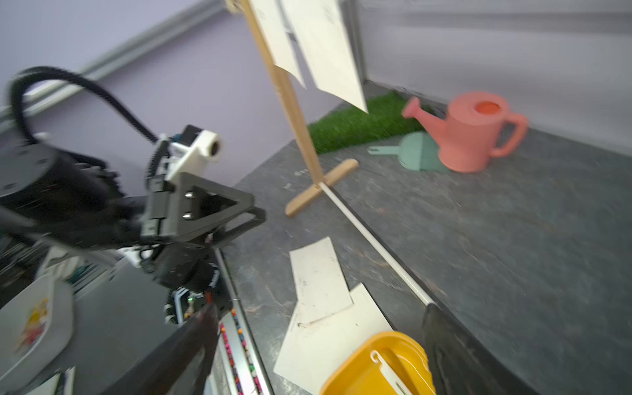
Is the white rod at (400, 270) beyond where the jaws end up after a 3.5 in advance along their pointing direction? Yes.
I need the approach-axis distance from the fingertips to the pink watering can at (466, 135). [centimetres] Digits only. 34.7
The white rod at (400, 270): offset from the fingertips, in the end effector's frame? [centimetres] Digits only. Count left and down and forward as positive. (-13.9, 19.2, 22.1)
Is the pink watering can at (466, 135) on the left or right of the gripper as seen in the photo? right
